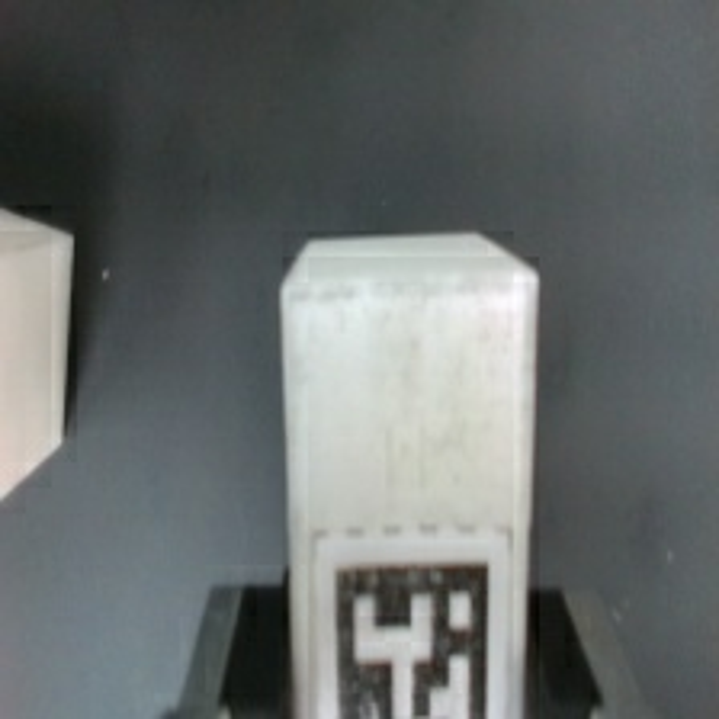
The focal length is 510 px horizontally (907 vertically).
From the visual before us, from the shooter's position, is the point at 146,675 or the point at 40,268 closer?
the point at 40,268

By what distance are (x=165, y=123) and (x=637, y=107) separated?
0.362 ft

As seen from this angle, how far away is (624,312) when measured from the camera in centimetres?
12.4

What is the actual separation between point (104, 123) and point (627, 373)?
0.427 feet

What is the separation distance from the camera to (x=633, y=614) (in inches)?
5.14

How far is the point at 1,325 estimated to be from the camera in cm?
10.0

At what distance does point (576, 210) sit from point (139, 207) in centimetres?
10.4

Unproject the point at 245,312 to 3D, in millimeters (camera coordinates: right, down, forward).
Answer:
(-29, -6, 124)

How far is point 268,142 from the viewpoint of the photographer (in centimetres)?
12.0

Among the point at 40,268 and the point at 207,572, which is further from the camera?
the point at 207,572

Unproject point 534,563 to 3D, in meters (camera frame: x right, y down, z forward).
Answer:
(0.044, 0.030, 0.130)

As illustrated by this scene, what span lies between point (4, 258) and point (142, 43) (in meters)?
0.04

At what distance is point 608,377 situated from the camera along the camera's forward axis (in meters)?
0.12

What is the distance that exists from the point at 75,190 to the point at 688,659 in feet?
0.55

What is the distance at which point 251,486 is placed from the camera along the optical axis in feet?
0.42

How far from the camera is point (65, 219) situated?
0.12 meters

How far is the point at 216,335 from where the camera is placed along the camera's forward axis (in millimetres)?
125

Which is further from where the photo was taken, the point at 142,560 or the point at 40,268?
the point at 142,560

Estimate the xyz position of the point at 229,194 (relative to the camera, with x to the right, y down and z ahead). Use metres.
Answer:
(-0.032, -0.021, 0.121)

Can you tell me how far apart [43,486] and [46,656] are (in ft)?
0.09

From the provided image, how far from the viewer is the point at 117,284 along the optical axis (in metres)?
0.12
